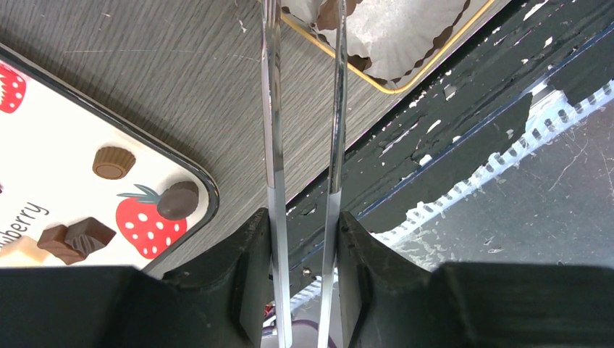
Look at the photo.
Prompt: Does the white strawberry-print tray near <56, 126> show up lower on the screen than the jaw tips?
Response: no

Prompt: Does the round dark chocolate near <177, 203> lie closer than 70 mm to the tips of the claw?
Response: no

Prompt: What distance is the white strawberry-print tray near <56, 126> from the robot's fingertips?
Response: 177 mm

